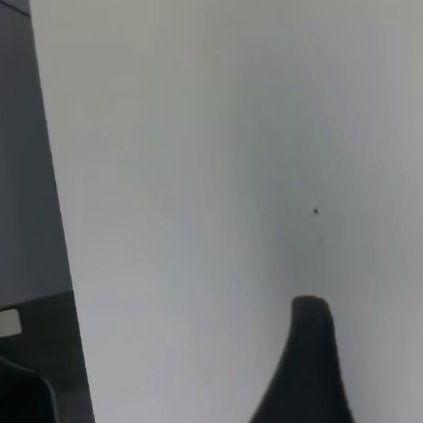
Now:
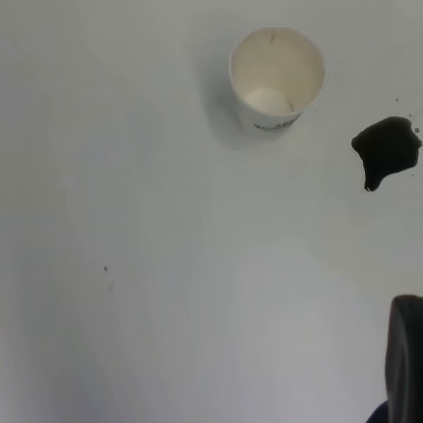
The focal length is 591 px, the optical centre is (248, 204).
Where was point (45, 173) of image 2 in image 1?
[249, 63]
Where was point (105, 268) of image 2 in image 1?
[317, 195]
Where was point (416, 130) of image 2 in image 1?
out of view
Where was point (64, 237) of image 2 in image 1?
[268, 150]
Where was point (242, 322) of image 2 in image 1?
out of view
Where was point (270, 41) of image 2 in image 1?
out of view
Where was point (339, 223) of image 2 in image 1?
out of view
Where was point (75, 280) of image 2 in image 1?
[278, 206]
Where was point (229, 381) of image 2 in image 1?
out of view
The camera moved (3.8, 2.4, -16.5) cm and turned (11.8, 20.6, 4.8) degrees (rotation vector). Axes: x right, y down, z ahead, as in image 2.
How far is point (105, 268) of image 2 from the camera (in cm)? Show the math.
In image 1: (317, 195)
Lens distortion: small
Corrected for the turn = (317, 195) rotated by (-11.8, -20.6, -4.8) degrees = (104, 324)
Disparity in y = 324 − 268 = 56 px
Pixels from centre = 324 − 204 = 120 px
Depth = (focal length × move down − pixels from centre × move ahead) / disparity = (591 × 2.4 − 120 × (-16.5)) / 56 = (1418.4 − (-1980)) / 56 = 3398.4 / 56 = 60.7 cm
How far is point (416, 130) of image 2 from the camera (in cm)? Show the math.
In image 1: out of view, so can't triangulate
Depth by eye ≈ 66.0 cm
